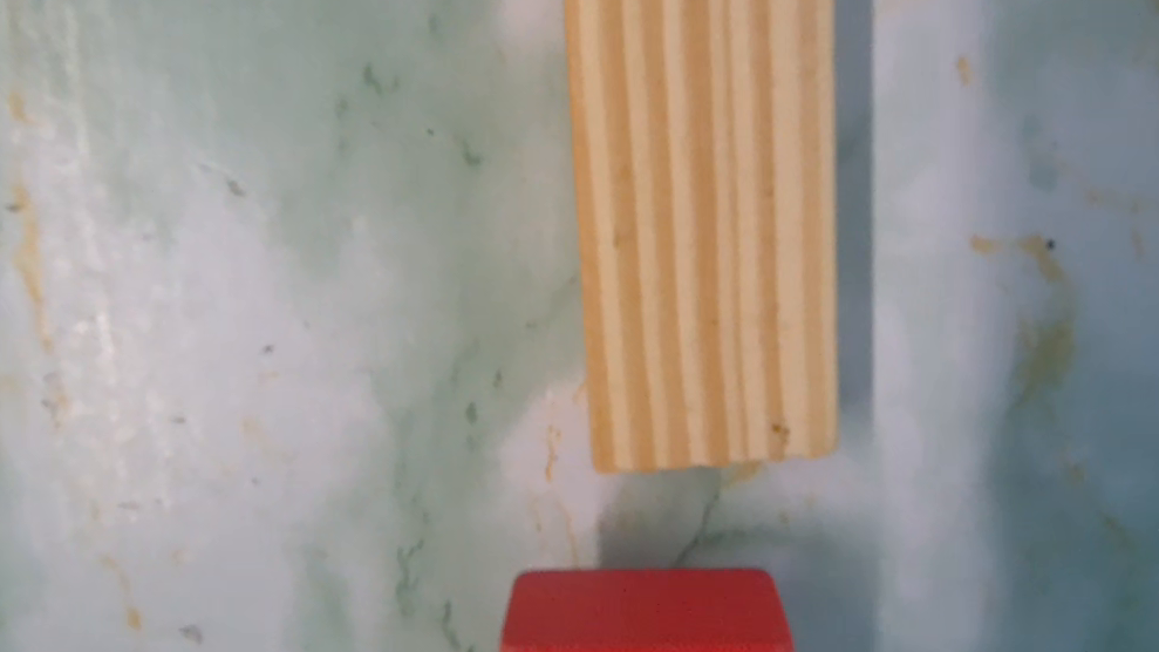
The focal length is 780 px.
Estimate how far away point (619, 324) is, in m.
0.087
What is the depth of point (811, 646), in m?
0.112
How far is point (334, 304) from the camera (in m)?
0.099
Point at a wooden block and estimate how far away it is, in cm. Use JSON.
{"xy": [701, 7], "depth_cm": 8.3}
